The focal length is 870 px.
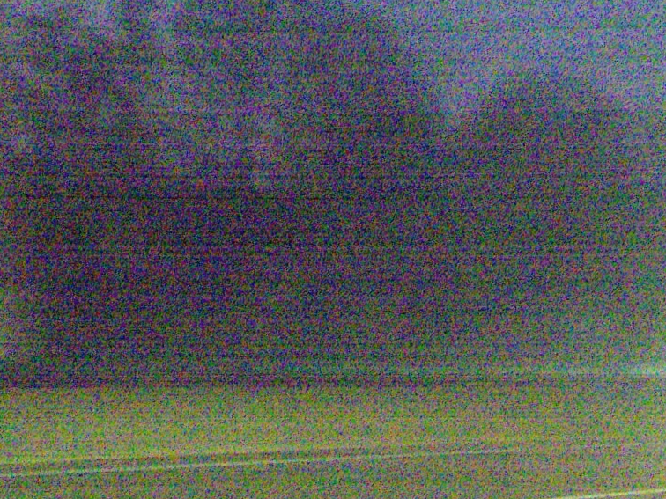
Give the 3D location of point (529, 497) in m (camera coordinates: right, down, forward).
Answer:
(2.07, 2.50, 8.87)

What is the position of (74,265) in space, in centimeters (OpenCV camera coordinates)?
(-1234, 77, 4173)

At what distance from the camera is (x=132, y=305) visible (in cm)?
4235

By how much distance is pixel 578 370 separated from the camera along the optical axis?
18927 millimetres

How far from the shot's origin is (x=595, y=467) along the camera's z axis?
11246 millimetres

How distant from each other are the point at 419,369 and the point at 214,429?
5.09 metres

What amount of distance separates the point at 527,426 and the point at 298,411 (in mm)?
4647

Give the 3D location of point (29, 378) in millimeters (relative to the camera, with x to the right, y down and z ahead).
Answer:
(-4166, 1711, 11815)

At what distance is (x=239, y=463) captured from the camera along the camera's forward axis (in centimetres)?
1114

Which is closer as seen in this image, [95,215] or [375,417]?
[375,417]

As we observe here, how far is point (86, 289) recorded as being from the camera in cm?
4297

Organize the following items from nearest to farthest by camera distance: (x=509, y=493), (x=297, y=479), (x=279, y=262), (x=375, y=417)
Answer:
(x=509, y=493), (x=297, y=479), (x=375, y=417), (x=279, y=262)

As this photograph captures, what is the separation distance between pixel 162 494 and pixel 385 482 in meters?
2.50

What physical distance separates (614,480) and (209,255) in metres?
37.7

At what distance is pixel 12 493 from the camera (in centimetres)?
850

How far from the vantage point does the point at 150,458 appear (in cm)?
1106

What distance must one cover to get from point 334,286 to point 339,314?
171cm

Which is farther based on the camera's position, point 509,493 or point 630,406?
point 630,406

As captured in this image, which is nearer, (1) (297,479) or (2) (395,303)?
(1) (297,479)

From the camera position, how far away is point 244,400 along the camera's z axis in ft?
42.6

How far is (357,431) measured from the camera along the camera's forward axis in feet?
45.1

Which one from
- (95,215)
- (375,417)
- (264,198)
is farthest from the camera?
(264,198)

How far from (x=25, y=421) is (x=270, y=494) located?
4411 mm
